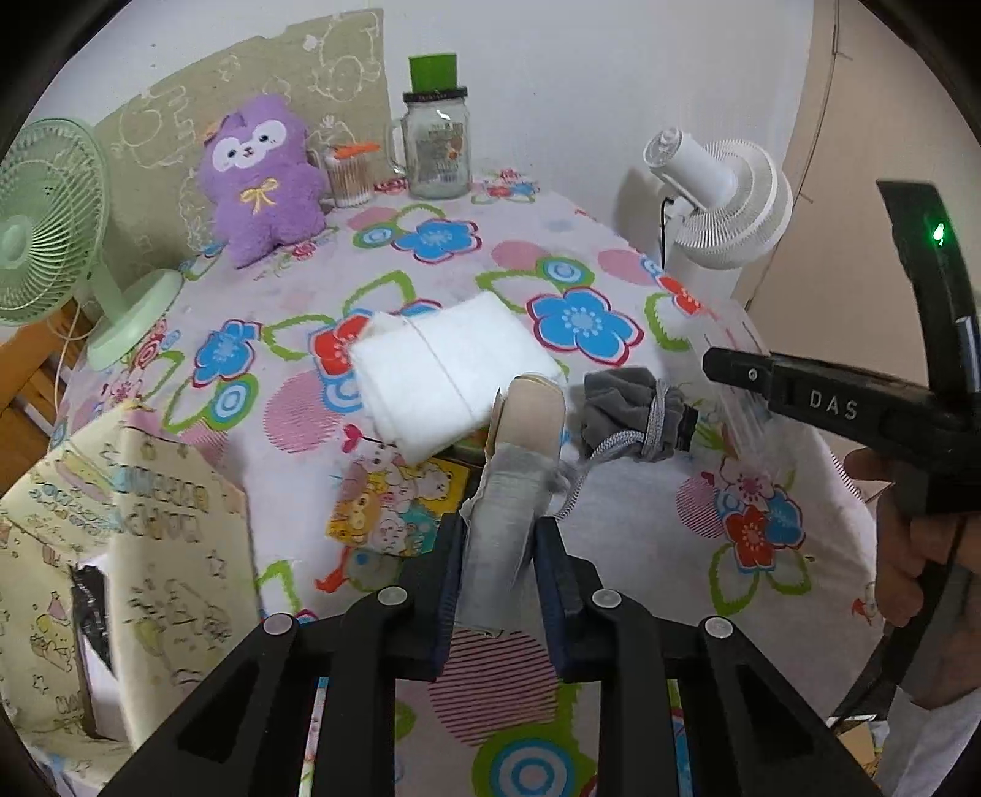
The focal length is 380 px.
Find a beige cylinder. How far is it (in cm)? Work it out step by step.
Pixel: (531, 417)
Opposite edges: (475, 495), (545, 511)
Size in pixels = sqrt((545 - 475)^2 + (511 - 495)^2) = 72 px
Physical size: about 2.4 cm
Depth = focal length * physical size / size in pixels = 380 * 2.4 / 72 = 12.7 cm
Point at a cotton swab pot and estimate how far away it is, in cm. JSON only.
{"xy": [350, 175], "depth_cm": 35.6}
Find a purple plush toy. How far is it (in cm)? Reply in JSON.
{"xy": [264, 184], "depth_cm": 28.0}
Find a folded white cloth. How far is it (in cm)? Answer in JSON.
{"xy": [448, 368], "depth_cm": 16.4}
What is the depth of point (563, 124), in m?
0.473
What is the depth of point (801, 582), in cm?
15.1
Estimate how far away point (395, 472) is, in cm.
16.7
